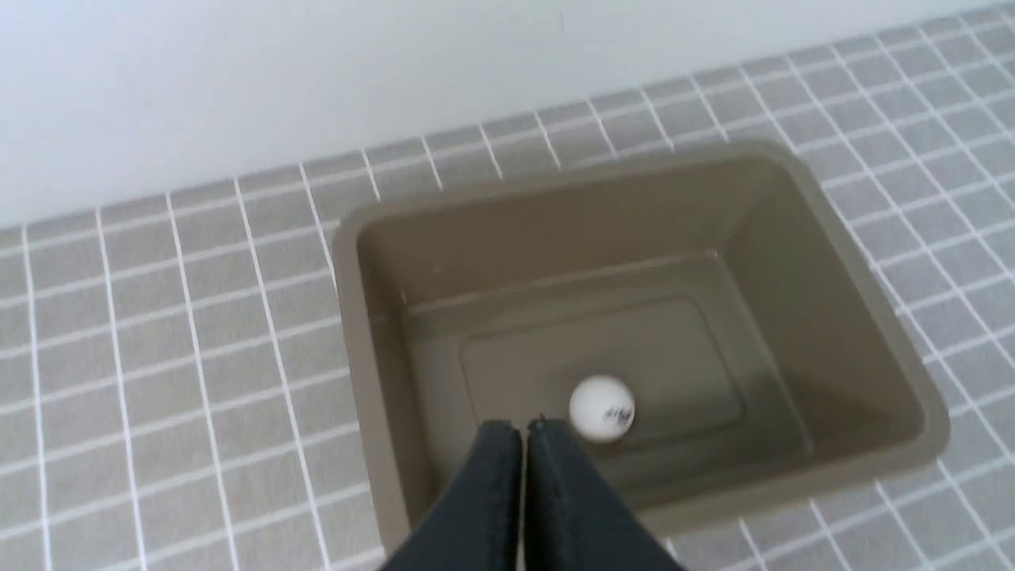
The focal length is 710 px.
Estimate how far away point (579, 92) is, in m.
0.604
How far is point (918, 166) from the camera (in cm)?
64.1
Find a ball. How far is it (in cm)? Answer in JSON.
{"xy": [601, 408], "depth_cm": 45.0}
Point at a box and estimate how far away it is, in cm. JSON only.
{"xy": [879, 316], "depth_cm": 42.4}
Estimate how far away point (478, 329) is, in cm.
48.2
